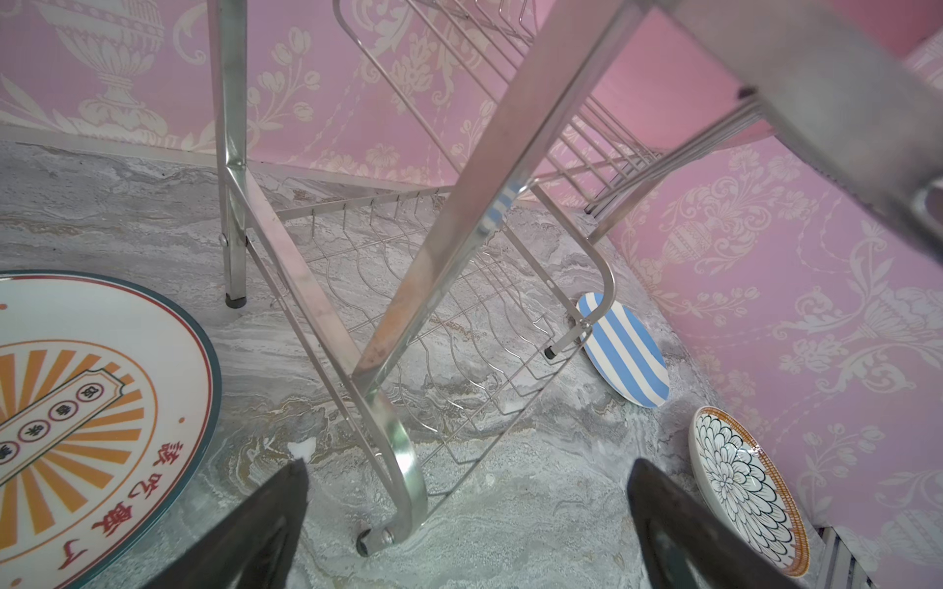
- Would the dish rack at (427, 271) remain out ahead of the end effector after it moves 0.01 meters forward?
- Yes.
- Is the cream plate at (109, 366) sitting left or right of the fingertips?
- Relative to my fingers, the cream plate at (109, 366) is on my left.
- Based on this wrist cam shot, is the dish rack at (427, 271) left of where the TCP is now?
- Yes.
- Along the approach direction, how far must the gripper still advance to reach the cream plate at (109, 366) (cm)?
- Along where the gripper points, the separation between its tips and the cream plate at (109, 366) is 12 centimeters.
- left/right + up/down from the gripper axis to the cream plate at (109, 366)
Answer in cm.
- Aligning the claw with the cream plate at (109, 366) in gripper coordinates takes 26 centimeters left and 6 centimeters down.
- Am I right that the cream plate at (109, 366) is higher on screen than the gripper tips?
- Yes.
